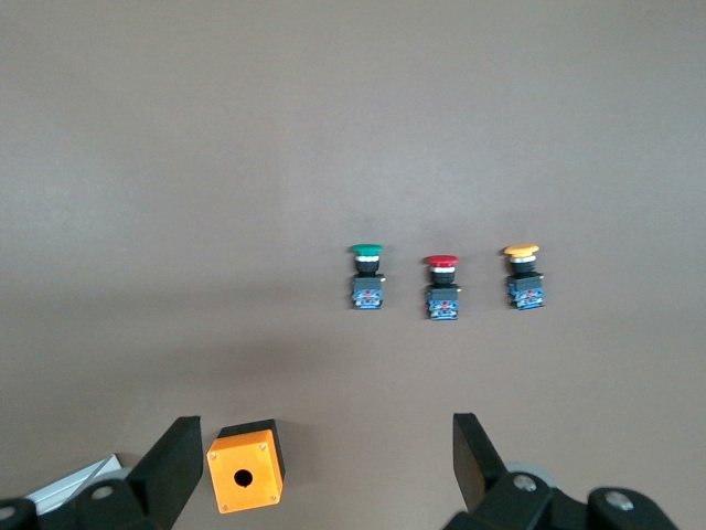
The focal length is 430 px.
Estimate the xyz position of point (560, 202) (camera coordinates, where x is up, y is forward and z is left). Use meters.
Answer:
(0.082, 0.541, -0.261)

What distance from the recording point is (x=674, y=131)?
0.54m

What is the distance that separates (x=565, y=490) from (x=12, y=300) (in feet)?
2.51

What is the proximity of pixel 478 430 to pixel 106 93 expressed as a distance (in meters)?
0.57

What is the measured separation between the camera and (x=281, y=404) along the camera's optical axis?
0.55m

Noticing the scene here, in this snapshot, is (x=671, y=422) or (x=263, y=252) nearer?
(x=263, y=252)

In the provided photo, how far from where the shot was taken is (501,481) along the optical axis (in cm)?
10.6

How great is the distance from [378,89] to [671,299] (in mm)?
468

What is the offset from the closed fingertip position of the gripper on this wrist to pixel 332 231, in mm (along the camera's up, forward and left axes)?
(104, 371, 18)

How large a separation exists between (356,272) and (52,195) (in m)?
0.39

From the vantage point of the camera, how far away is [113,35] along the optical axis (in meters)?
0.51

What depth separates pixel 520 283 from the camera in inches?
20.49

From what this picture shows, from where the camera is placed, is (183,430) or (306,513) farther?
(306,513)

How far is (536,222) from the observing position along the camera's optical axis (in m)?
0.54

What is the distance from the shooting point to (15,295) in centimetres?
52.9

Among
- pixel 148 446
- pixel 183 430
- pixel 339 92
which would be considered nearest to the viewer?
pixel 183 430

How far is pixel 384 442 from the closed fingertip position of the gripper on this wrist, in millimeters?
437

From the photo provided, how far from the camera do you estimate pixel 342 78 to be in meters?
0.52

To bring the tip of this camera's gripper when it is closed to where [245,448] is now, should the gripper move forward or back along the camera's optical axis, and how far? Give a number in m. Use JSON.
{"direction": "forward", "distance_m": 0.329}

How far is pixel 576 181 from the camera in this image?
0.54m

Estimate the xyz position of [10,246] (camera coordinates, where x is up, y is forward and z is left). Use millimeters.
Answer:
(25, 523, 427)

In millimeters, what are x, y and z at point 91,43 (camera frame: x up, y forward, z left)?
(266, 505, 316)

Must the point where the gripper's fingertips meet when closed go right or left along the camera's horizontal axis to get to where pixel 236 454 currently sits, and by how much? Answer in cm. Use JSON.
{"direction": "left", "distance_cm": 12.7}

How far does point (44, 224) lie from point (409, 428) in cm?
52.9

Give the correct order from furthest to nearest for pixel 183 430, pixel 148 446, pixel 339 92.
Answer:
pixel 148 446, pixel 339 92, pixel 183 430

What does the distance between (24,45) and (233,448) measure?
1.756ft
